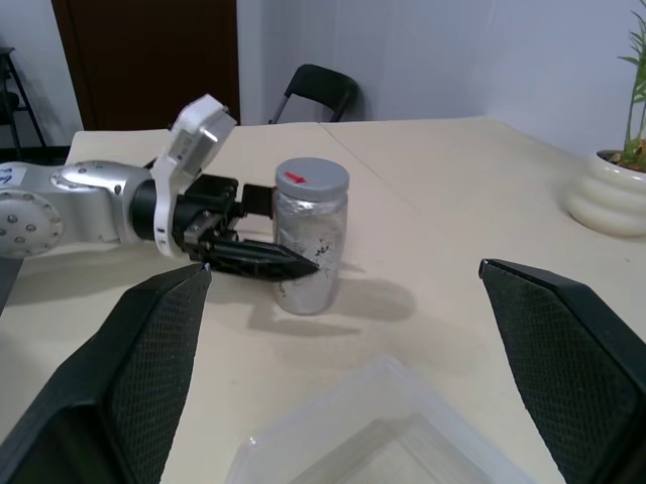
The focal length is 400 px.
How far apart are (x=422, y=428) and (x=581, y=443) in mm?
194

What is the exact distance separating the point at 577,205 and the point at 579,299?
49.6 cm

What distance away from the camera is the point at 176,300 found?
80mm

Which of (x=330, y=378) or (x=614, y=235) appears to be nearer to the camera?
(x=330, y=378)

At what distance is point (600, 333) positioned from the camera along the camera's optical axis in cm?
6.3

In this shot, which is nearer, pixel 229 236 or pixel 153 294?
pixel 153 294

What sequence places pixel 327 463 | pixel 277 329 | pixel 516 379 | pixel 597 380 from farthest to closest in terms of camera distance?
pixel 277 329, pixel 327 463, pixel 516 379, pixel 597 380

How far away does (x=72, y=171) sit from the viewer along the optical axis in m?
0.284

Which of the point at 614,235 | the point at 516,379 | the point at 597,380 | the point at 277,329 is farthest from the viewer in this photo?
the point at 614,235

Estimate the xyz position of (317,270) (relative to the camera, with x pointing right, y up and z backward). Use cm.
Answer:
(0.0, -2.1, -27.2)

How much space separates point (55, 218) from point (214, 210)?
0.111 metres

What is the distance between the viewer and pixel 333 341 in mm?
301

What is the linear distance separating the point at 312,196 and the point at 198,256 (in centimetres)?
8.8

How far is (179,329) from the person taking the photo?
81mm

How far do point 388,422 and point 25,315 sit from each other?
0.273 metres

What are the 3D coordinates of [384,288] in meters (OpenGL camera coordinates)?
(0.058, -0.043, -0.349)

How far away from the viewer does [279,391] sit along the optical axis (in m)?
0.264

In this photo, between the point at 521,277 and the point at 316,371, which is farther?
the point at 316,371

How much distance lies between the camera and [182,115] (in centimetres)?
24.5

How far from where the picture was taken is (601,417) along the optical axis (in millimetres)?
62

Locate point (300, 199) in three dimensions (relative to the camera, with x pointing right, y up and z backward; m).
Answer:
(-0.011, 0.027, -0.260)

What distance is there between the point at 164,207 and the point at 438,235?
287mm

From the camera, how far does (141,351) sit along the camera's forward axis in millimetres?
64
